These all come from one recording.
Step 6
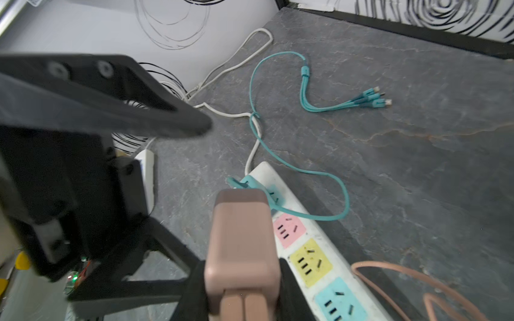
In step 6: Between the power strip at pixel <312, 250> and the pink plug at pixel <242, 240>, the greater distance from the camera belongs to the power strip.
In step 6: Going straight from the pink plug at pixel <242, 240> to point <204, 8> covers 26.2 in.
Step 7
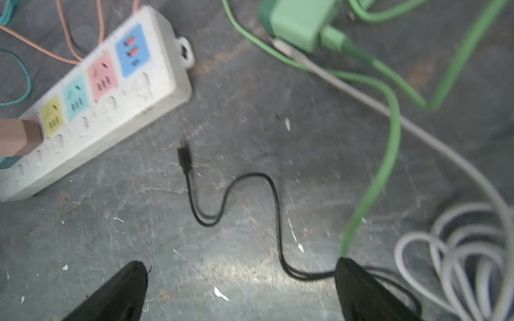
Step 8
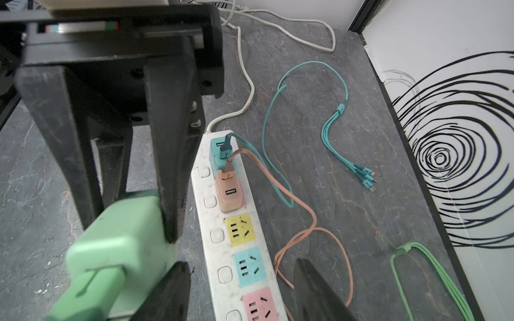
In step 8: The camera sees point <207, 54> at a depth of 4.3 in.
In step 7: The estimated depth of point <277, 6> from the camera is 5.3 in.
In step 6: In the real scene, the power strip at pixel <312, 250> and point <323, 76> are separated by 11.3 in, point to point.
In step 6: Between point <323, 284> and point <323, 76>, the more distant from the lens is point <323, 76>.
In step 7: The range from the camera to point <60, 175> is 9.0 in.
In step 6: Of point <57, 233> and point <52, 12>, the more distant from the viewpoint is point <52, 12>.
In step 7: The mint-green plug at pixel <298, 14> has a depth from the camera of 5.2 in.
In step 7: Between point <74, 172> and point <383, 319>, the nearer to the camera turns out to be point <383, 319>.
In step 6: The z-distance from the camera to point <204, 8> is 22.0 in.
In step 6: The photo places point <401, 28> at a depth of 14.4 in.
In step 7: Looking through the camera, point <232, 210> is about 7.0 in away.
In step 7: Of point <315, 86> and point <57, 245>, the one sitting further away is point <57, 245>.
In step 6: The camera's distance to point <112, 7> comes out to 18.6 in.
